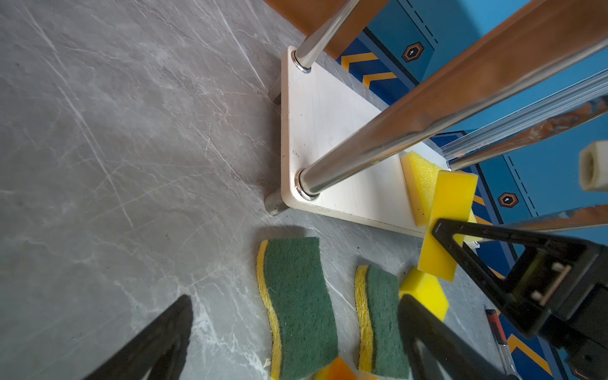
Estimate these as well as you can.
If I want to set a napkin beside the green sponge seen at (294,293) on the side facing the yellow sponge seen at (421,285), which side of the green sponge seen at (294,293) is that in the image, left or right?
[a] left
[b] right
[b]

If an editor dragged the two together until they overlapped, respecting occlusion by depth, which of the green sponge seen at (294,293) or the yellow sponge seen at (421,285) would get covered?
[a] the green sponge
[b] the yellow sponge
[b]

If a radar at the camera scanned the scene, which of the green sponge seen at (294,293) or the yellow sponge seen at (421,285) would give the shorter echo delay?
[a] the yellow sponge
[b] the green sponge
[b]

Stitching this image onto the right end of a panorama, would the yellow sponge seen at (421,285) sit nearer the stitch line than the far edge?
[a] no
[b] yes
[a]

